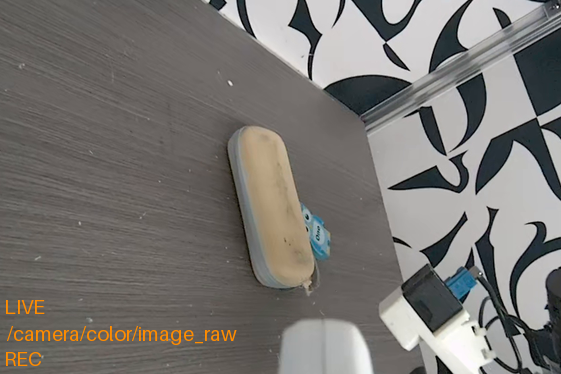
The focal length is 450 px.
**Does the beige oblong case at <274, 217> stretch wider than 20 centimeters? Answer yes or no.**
no

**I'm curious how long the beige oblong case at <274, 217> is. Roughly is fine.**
around 18 centimeters

